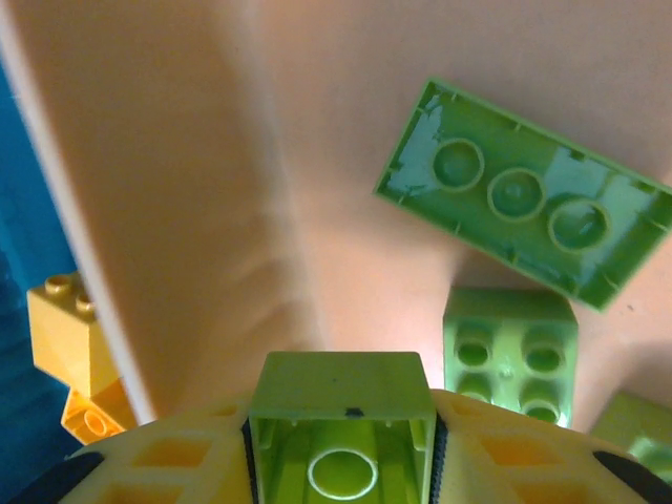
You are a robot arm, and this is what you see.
What's the along-axis gap between the gripper tips and the orange tub at (180, 158)? 4 cm.
How far must you still advance to be level with the yellow brick at (68, 327)? 6 cm.
how far is the hand from the small green brick at (343, 403) at the finger tips 2 cm.
how far to the square green brick at (509, 352) from the fingertips 4 cm.
For alignment with the orange tub at (180, 158), what lateral step should the arm take? Left 4 cm.
gripper-frame offset to the long green brick at (525, 193)? Right 4 cm, up 4 cm, forward 3 cm.
Would you say the yellow brick at (68, 327) is left or right of the gripper? Left.
